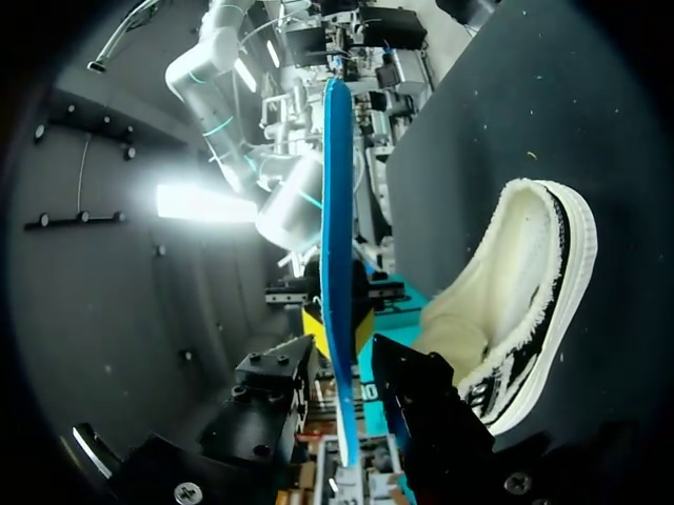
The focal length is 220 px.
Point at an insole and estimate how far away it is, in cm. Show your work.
Position in the image: (337, 210)
Edges: (320, 273), (352, 272)
Size in the image = √((352 - 320)² + (273 - 272)²) = 32 px
Actual size ≈ 1.2 cm
Distance from the camera = focal length × actual size / size in the image = 220 × 1.2 / 32 = 8.2 cm
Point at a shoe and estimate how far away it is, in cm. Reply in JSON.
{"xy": [527, 296], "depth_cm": 13.5}
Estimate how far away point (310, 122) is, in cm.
171.3
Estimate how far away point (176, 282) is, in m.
2.231
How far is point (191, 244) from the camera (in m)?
2.542
